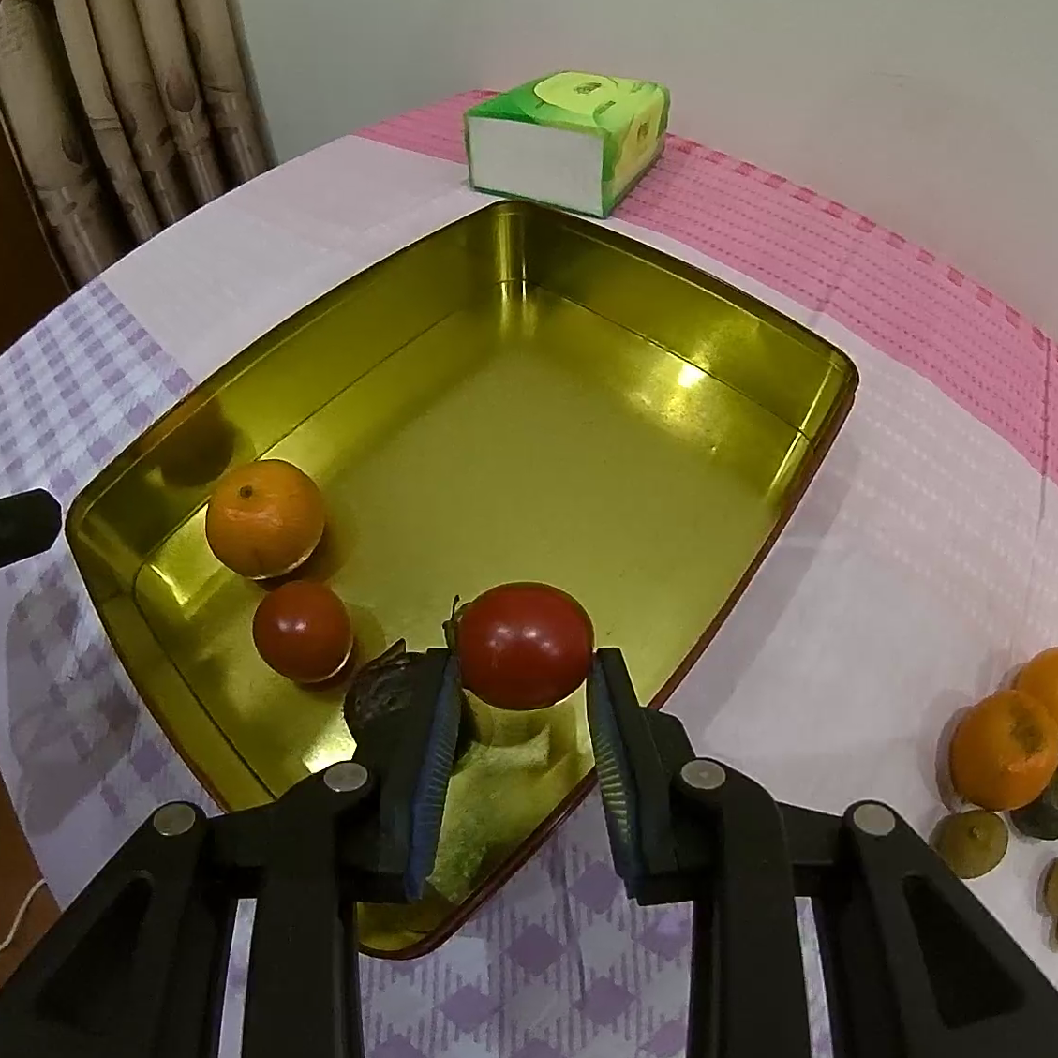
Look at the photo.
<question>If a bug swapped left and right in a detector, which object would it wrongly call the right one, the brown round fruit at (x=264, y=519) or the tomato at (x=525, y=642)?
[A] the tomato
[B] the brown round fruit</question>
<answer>[B] the brown round fruit</answer>
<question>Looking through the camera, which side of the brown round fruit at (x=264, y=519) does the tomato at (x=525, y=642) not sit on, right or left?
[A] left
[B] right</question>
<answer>[A] left</answer>
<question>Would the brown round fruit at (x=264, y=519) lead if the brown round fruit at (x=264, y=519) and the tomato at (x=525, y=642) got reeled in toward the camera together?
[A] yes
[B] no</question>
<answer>[B] no</answer>
